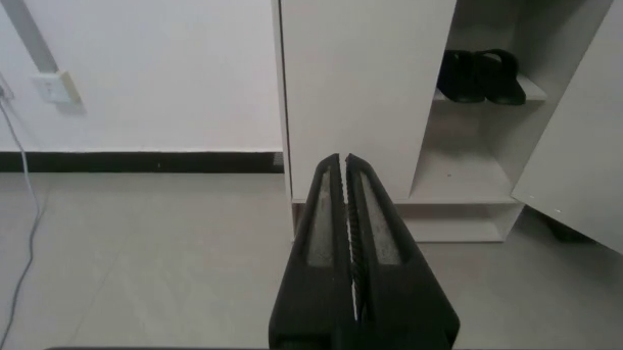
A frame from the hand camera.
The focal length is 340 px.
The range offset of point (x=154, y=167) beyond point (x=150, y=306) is 245 mm.
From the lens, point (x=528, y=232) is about 758 mm away.
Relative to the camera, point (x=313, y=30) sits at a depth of 432 mm.
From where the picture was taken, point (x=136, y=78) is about 742 mm away.
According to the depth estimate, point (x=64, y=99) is 754 mm from the camera.
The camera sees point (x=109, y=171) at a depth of 888 mm.
